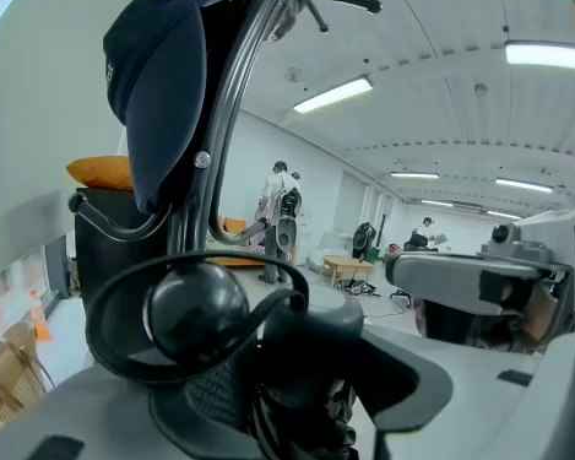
- Compared with the point at (363, 233), is the point at (429, 130) closer to the camera? Return a boolean.
- true
- Which is at less depth: the point at (412, 337) or the point at (405, 138)?
- the point at (412, 337)
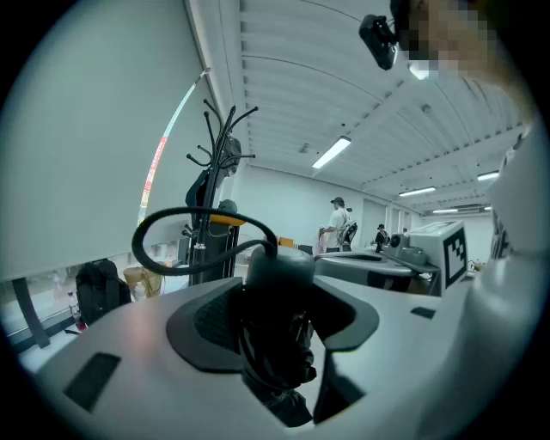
- Compared with the point at (198, 137), is the point at (277, 100) closer to the camera? Return a boolean.
- false
- Which is at less depth: the point at (284, 113) or the point at (197, 222)?
- the point at (197, 222)
